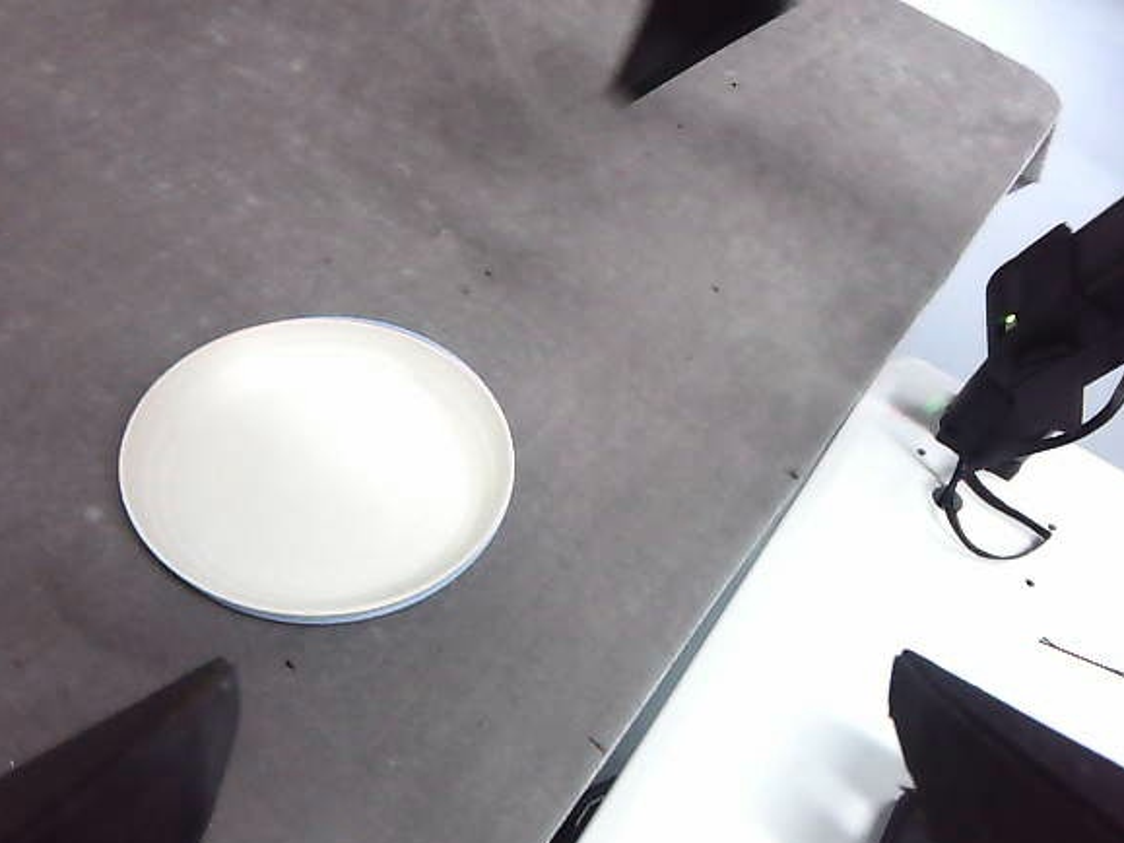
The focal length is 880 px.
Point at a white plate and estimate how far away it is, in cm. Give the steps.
Position in the image: (317, 469)
Endpoints: (117, 471), (513, 471)
Apparent span = 513 - 117 = 396 px
Actual span ~ 21.3 cm
Depth = focal length * actual span / apparent span = 880 * 21.3 / 396 = 47.3 cm
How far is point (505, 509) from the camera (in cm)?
51.2
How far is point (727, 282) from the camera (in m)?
0.65
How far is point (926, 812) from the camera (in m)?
0.11
